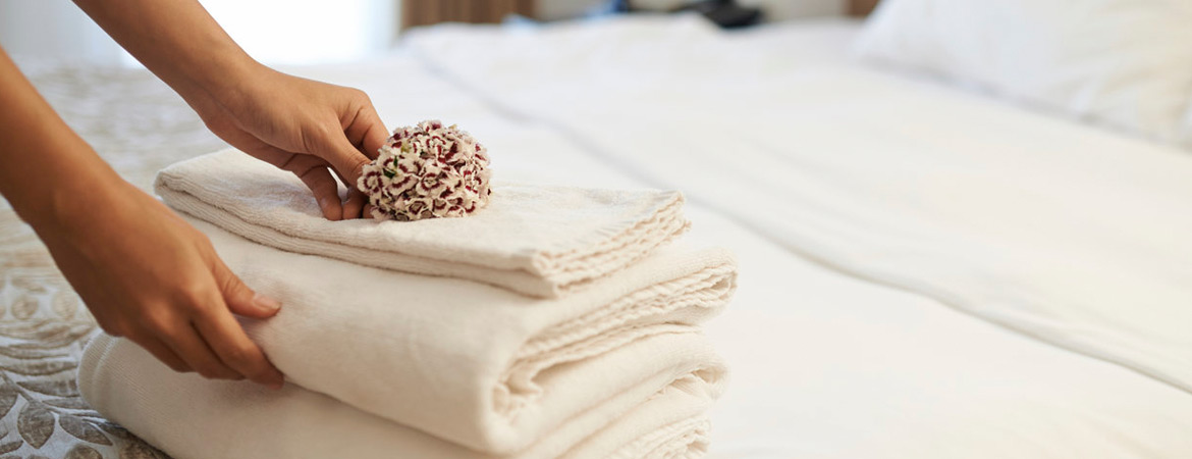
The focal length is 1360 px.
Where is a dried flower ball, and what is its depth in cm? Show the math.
Location: (427, 174)
Edges: (357, 185), (488, 164)
Size in the image = √((488 − 357)² + (185 − 164)²) = 133 px
Actual size ≈ 7.9 cm
Distance from the camera = focal length × actual size / size in the image = 1360 × 7.9 / 133 = 80.8 cm
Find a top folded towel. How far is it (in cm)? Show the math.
Location: (459, 249)
Edges: (159, 192), (683, 231)
Size in the image = √((683 − 159)² + (231 − 192)²) = 525 px
Actual size ≈ 30.4 cm
Distance from the camera = focal length × actual size / size in the image = 1360 × 30.4 / 525 = 78.8 cm
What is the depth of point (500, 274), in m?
0.728
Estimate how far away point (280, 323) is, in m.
0.749
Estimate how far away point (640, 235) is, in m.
0.774
